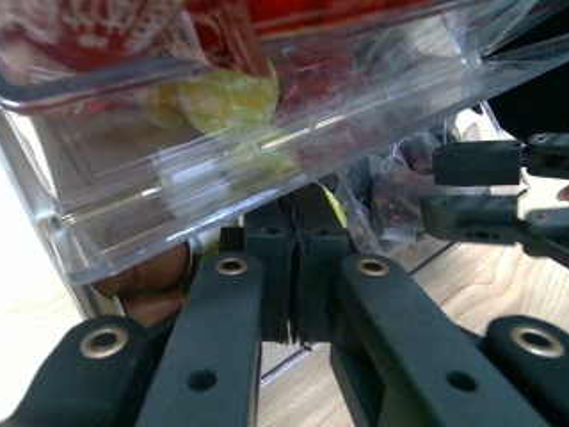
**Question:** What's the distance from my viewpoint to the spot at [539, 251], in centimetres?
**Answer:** 16.5 cm

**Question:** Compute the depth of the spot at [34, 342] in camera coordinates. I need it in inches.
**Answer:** 8.3 in

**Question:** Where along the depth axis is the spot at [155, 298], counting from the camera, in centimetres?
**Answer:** 15.9 cm

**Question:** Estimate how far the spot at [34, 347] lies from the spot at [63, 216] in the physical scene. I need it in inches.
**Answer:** 5.8 in

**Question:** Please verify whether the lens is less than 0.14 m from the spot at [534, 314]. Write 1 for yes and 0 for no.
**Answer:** 0

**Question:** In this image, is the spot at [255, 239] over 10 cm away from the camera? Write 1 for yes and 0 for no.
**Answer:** 0

